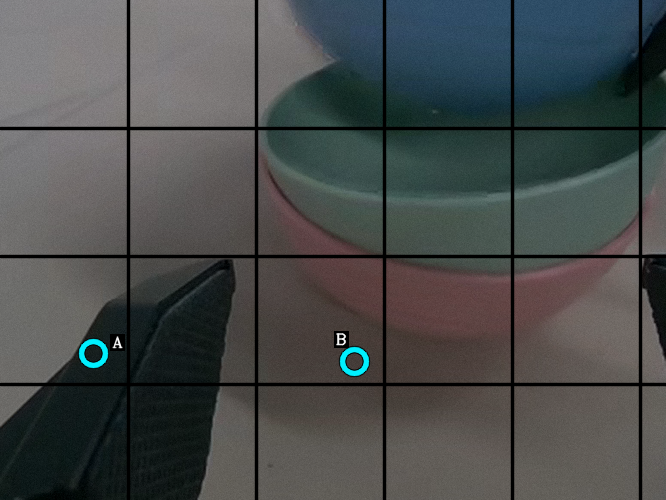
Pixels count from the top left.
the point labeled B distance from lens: 219 millimetres
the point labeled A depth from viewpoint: 71 millimetres
